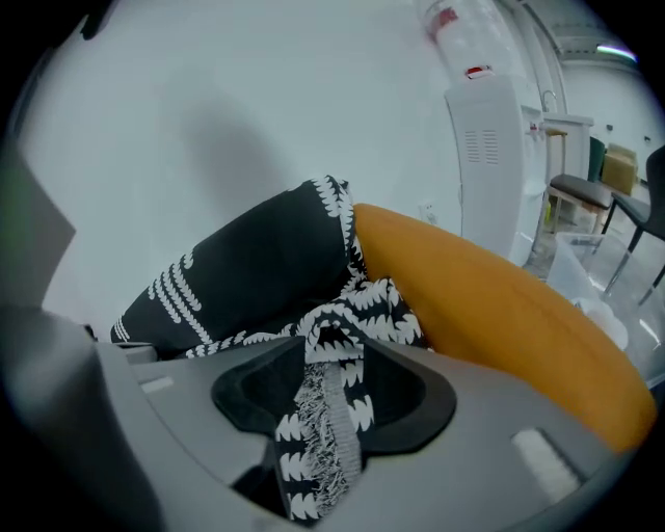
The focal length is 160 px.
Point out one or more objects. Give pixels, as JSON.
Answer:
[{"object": "white wall", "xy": [209, 124]}]

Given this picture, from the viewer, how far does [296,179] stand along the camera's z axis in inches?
16.14

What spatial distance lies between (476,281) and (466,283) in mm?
11

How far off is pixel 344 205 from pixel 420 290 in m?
0.280

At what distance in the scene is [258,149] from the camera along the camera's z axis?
34.7 centimetres

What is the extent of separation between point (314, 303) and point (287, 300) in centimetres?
8.7

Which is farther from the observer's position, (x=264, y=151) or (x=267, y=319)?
(x=267, y=319)

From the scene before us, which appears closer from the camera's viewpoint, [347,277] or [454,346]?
[454,346]

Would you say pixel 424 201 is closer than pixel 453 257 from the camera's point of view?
No

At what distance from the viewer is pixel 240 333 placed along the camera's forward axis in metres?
0.453

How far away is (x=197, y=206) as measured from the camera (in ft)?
1.198

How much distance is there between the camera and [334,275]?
42.6 cm

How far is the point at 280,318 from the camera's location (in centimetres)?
43.3

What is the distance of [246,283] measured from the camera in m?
0.405

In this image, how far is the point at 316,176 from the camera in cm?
41.9

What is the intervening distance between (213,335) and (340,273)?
1.605 feet

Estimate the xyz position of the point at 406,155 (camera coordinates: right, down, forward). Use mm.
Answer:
(242, -360, 442)

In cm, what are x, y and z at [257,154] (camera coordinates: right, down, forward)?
(-21.1, -29.4, 35.3)
